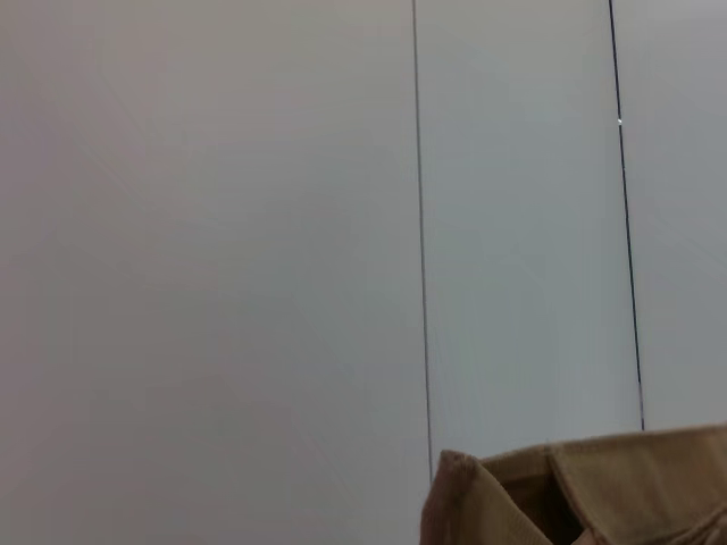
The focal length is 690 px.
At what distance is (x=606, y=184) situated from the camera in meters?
0.883

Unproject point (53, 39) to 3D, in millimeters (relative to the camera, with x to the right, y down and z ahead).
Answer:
(-166, -130, 384)

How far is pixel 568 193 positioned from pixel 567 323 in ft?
0.497

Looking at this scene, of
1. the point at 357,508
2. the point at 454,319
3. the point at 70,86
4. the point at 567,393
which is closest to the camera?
the point at 70,86

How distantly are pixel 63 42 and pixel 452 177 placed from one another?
35.8 cm

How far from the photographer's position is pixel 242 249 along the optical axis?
0.461 m

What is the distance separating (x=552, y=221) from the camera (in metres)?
0.774

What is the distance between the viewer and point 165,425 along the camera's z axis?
411 millimetres

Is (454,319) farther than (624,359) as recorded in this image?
No

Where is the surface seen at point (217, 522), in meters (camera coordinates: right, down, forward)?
(-0.085, 0.153, 0.430)

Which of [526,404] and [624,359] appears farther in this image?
[624,359]

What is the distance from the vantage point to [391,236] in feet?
1.870

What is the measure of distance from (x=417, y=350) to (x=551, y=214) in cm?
28.5

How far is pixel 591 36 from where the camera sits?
0.878 m

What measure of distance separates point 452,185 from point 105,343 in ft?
1.176

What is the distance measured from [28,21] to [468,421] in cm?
45.9

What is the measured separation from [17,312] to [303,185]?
215 millimetres

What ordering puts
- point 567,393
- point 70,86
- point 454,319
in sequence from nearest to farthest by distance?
1. point 70,86
2. point 454,319
3. point 567,393

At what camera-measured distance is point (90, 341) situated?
1.264ft

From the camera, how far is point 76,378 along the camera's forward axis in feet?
1.241

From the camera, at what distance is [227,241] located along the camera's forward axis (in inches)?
17.87

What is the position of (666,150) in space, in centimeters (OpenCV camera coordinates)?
(39.8, -16.1, 89.8)
